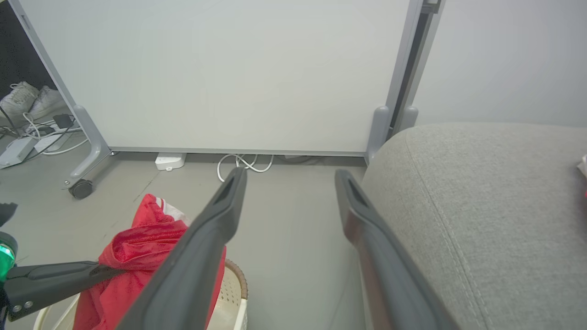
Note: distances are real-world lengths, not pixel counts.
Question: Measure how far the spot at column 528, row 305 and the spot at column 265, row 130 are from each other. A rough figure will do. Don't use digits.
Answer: sixty-five centimetres

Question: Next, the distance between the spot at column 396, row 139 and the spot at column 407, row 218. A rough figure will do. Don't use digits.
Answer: sixteen centimetres

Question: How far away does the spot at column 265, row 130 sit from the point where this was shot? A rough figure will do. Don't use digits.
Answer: seventy-one centimetres

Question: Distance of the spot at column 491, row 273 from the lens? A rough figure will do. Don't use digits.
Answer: seventeen centimetres

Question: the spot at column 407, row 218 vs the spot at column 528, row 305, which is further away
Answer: the spot at column 407, row 218

